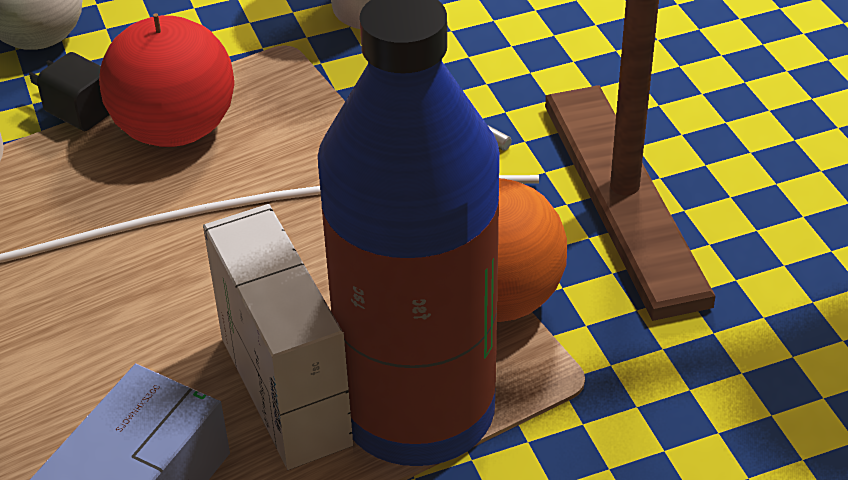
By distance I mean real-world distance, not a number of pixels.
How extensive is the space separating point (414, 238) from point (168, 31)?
26.5 cm

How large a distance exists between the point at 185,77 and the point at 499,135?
0.531 feet

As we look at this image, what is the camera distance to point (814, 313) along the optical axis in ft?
2.318

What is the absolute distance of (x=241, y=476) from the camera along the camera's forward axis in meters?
0.643

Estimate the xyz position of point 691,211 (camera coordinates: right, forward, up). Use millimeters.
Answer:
(132, 757, 14)

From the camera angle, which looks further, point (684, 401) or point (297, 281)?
point (684, 401)

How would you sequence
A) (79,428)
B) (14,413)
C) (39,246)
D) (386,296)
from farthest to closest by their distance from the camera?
(39,246) > (14,413) > (79,428) > (386,296)

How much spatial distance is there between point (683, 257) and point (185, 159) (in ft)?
0.849

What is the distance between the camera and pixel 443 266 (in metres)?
0.565

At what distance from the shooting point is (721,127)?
802 mm

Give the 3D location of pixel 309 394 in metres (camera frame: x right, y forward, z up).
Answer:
(-0.046, 0.618, -0.062)

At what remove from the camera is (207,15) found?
2.896 feet

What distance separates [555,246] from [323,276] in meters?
0.119

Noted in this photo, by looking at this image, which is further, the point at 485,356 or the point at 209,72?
the point at 209,72

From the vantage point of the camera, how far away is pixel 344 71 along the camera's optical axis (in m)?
0.843

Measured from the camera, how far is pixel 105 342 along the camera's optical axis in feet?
2.294

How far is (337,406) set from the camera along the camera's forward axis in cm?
63.1
